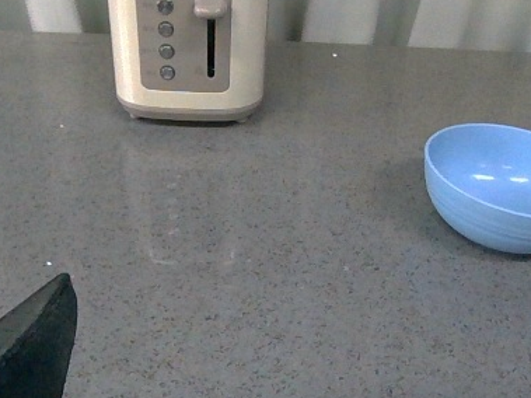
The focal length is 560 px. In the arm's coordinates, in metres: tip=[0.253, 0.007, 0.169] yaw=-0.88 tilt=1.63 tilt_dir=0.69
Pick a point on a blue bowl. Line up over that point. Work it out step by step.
Blue bowl: pixel (519, 191)
Going straight down, the gripper lands: below the picture
Offset right in the picture ≈ 0.215 m
Offset up in the picture ≈ 0.318 m
Picture right, in the arm's axes = (cos(yaw), sin(yaw)) = (cos(-0.88), sin(-0.88)) = (0.637, -0.771)
Picture up, in the arm's axes = (-sin(yaw), cos(yaw)) = (0.771, 0.637)
Move = offset right × picture right + offset up × picture up = 0.215 × (0.637, -0.771) + 0.318 × (0.771, 0.637) = (0.382, 0.037) m
New position = tip + move = (0.253, 0.007) + (0.382, 0.037) = (0.635, 0.044) m
Length of the move = √(0.382² + 0.037²) = 0.384 m
Already lined up (within 0.02 m)? 0.384 ≥ 0.02, so no
